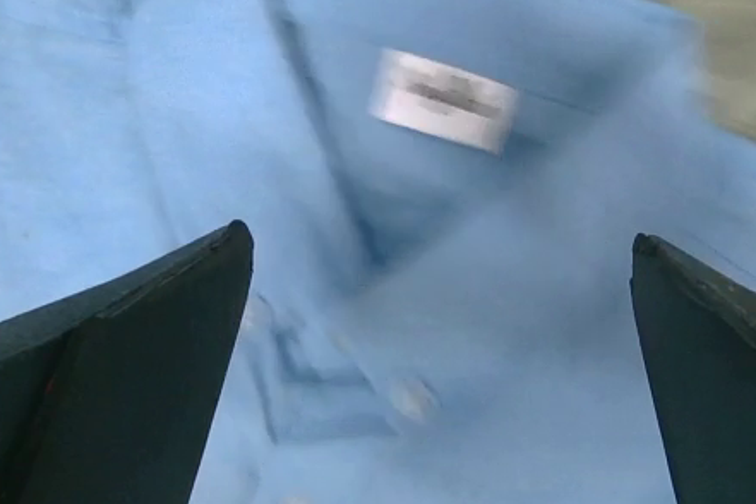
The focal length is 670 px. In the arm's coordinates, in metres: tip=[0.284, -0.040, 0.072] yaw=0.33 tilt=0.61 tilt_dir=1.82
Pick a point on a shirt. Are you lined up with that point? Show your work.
Shirt: pixel (436, 408)
Spot straight below the gripper: (437, 170)
Error right in the image ~ 0.000 m
Error up in the image ~ -0.072 m
Image right, in the arm's axes = (cos(yaw), sin(yaw)) = (cos(0.33), sin(0.33)) = (0.946, 0.324)
Image up, in the arm's axes = (-sin(yaw), cos(yaw)) = (-0.324, 0.946)
Move = error right * image right + error up * image up = 0.000 * (0.946, 0.324) + (-0.072) * (-0.324, 0.946) = (0.023, -0.068) m
Target = tip + move = (0.284, -0.040) + (0.023, -0.068) = (0.307, -0.108) m
Distance to move = sqrt(0.023**2 + (-0.068)**2) = 0.072 m
Lined up (within 0.02 m)? 0.072 >= 0.02, so no
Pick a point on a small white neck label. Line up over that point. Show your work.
Small white neck label: pixel (427, 96)
Spot straight below the gripper: (437, 170)
Error right in the image ~ -0.003 m
Error up in the image ~ 0.022 m
Image right, in the arm's axes = (cos(yaw), sin(yaw)) = (cos(0.33), sin(0.33)) = (0.946, 0.324)
Image up, in the arm's axes = (-sin(yaw), cos(yaw)) = (-0.324, 0.946)
Move = error right * image right + error up * image up = -0.003 * (0.946, 0.324) + 0.022 * (-0.324, 0.946) = (-0.010, 0.020) m
Target = tip + move = (0.284, -0.040) + (-0.010, 0.020) = (0.274, -0.020) m
Distance to move = sqrt((-0.010)**2 + 0.020**2) = 0.022 m
Lined up already (within 0.02 m)? 0.022 >= 0.02, so no
